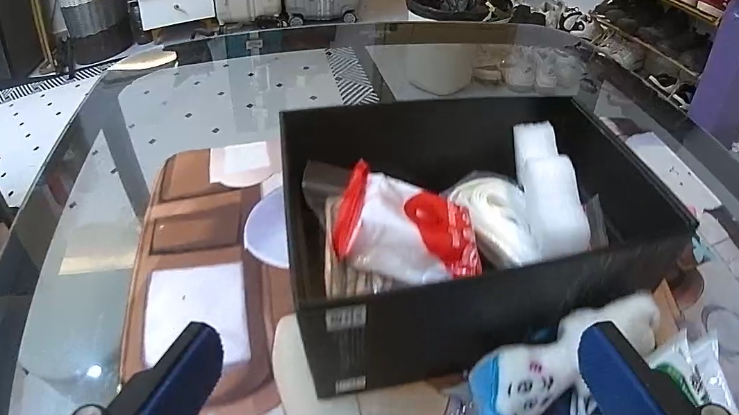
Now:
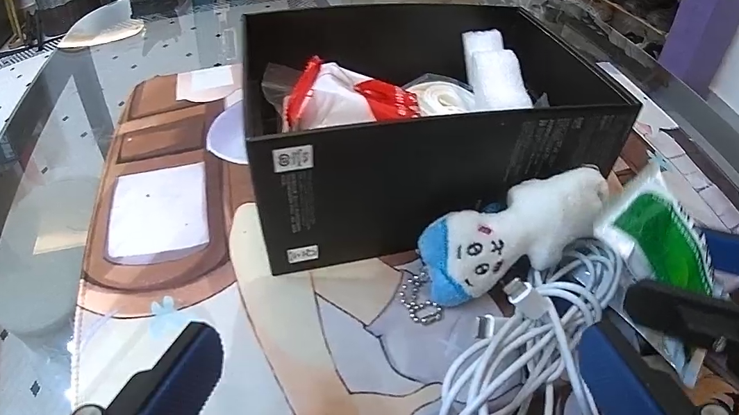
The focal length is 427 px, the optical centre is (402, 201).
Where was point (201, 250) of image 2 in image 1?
[243, 366]
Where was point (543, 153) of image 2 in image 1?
[598, 282]
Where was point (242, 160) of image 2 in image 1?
[282, 268]
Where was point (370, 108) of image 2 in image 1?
[423, 240]
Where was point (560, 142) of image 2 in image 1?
[616, 270]
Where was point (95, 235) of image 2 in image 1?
[130, 338]
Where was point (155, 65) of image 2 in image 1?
[187, 135]
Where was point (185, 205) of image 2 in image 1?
[223, 312]
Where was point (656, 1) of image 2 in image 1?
[688, 40]
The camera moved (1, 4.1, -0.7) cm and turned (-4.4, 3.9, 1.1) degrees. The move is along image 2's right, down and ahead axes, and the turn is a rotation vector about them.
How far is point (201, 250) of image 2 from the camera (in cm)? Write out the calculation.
Same point in image 1: (243, 366)
Lens distortion: too large to triangulate
Estimated depth ≈ 18.4 cm
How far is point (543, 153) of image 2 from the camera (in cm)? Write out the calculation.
Same point in image 1: (598, 282)
Lens distortion: too large to triangulate
Estimated depth ≈ 17.9 cm
